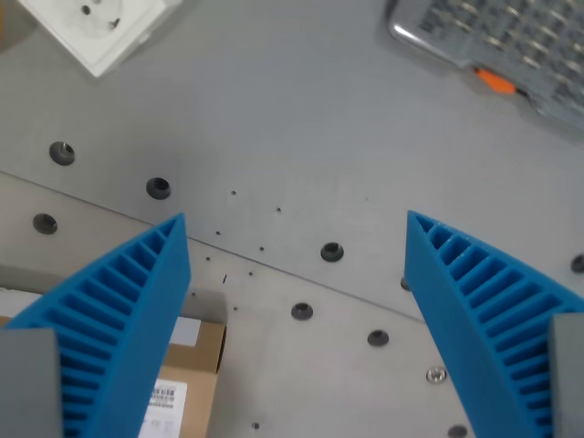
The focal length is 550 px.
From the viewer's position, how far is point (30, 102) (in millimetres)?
376

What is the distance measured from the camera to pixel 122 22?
1.011 feet

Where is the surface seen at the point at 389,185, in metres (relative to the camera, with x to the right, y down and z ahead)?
(0.070, -0.034, 0.404)

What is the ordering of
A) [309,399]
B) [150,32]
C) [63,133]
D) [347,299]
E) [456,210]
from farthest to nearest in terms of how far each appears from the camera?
[309,399] → [347,299] → [456,210] → [63,133] → [150,32]

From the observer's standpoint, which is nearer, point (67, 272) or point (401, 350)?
point (67, 272)

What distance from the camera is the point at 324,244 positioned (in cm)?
42.5

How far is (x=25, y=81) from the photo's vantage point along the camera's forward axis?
370mm

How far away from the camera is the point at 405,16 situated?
34.3 cm

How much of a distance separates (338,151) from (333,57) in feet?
0.21

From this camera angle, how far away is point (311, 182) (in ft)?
1.32

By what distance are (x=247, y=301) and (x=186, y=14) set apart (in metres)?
0.22

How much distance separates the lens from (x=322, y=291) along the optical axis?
1.458ft

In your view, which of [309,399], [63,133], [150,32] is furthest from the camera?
[309,399]

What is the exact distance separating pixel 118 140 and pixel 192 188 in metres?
0.06

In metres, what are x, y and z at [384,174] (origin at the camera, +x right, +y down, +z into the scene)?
(0.066, -0.041, 0.400)

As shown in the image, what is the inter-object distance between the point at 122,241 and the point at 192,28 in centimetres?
16.6

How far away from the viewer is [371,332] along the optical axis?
0.46 metres

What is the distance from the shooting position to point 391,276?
1.437ft

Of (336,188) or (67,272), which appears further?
(67,272)

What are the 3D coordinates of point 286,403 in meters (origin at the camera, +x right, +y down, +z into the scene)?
(-0.006, 0.153, 0.495)

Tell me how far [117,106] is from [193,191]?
3.05 inches

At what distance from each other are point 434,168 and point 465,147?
2.5cm
